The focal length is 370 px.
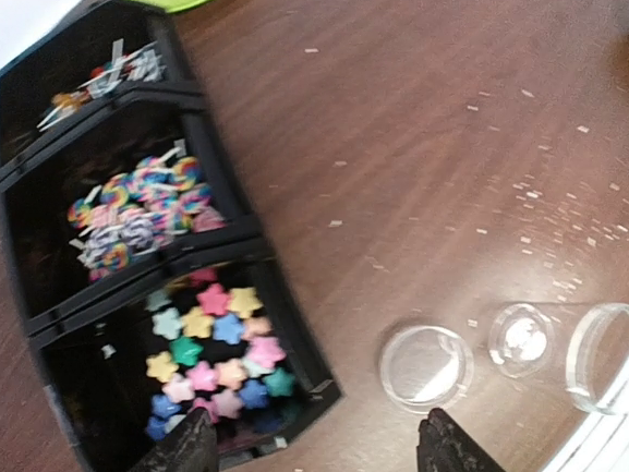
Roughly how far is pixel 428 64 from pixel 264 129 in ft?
0.522

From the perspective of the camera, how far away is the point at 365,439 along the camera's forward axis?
249mm

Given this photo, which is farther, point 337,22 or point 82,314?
point 337,22

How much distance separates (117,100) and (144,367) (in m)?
0.200

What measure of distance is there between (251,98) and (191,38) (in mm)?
100

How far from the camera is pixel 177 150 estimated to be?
28.0 cm

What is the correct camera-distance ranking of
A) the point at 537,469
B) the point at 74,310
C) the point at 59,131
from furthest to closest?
the point at 537,469
the point at 59,131
the point at 74,310

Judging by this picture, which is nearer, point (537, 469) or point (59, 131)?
point (59, 131)

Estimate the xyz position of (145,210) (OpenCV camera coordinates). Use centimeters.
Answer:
(-13.6, -2.0, 27.4)

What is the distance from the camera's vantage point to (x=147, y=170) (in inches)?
10.59

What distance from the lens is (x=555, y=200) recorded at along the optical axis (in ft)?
0.899

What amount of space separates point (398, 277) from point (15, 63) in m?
0.379

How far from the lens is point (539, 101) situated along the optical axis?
0.289 meters

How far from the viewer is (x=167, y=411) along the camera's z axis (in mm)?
242

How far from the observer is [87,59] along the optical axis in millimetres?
276

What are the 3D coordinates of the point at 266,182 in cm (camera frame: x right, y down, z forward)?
(-3.7, -4.2, 28.2)

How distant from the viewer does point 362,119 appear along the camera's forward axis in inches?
11.36

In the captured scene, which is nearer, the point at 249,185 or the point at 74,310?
the point at 74,310

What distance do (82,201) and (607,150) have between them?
497mm

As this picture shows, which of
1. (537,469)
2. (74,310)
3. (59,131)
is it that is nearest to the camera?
(74,310)

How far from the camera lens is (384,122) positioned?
0.288 m

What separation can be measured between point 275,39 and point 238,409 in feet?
1.024

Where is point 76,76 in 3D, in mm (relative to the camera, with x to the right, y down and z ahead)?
(-232, -156, 284)
